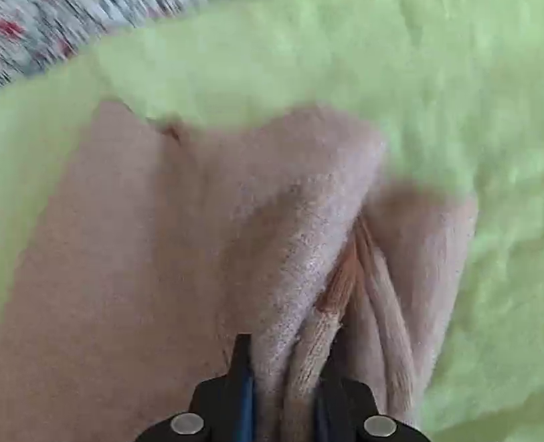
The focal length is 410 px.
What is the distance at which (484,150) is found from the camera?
7.02 inches

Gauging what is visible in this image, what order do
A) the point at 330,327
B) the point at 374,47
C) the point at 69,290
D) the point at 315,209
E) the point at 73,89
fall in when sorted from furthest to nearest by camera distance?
1. the point at 73,89
2. the point at 374,47
3. the point at 69,290
4. the point at 315,209
5. the point at 330,327

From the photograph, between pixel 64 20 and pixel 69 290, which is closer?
pixel 69 290

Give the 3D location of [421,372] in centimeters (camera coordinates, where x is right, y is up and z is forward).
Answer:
(5.3, -5.3, 13.3)

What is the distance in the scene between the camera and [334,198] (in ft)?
0.461

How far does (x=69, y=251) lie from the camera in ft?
0.699

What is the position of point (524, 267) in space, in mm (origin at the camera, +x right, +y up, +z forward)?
(105, -18, 149)

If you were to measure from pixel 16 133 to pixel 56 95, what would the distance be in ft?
0.237

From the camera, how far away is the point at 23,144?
1.244ft

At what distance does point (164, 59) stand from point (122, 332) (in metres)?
0.227

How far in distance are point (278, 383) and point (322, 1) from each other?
250 millimetres

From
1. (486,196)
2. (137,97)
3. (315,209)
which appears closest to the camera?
(315,209)

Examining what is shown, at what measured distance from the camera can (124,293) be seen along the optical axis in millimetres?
193

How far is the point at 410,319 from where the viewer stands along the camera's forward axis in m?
0.140

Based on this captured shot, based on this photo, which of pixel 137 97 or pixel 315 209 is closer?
pixel 315 209

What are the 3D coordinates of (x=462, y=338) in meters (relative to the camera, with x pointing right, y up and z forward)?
(0.076, -0.046, 0.147)

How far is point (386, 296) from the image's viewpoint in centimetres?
13.9

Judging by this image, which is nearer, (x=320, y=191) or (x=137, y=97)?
(x=320, y=191)

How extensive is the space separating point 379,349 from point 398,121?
0.411ft

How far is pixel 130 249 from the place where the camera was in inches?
8.17

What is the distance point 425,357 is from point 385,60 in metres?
0.172

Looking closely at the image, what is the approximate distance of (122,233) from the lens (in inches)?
8.45

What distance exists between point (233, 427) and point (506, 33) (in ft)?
0.807
